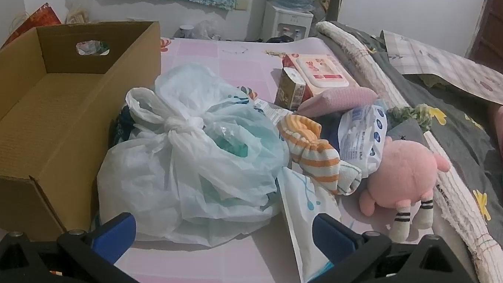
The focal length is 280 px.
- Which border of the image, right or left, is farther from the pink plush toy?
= left
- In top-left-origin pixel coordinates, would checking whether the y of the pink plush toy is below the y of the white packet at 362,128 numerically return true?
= no
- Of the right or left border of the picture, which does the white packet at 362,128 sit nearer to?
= right
